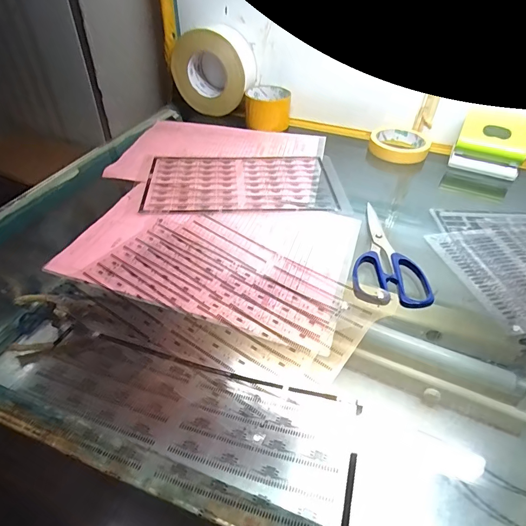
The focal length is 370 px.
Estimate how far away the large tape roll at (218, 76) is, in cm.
67.2
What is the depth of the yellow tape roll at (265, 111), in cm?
66.8
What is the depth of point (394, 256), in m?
0.414
